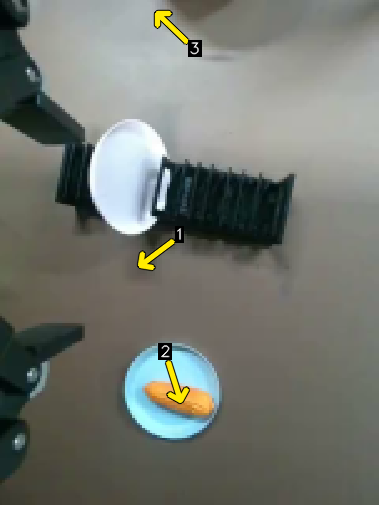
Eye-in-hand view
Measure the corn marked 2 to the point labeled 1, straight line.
26.1 cm
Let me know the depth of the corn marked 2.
55.4 cm
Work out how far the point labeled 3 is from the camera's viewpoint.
59.1 cm
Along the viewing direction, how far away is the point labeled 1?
59.8 cm
